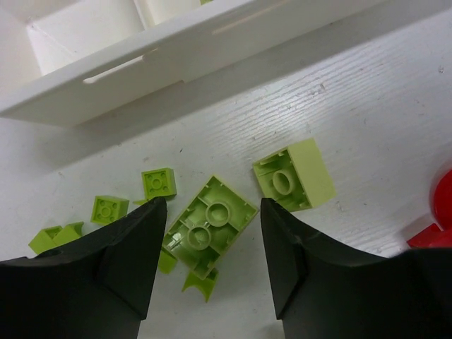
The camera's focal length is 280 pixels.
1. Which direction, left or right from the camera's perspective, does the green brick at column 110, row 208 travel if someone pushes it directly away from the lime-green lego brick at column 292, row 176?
left
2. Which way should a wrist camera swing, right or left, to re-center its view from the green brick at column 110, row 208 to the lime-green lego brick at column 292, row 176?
right
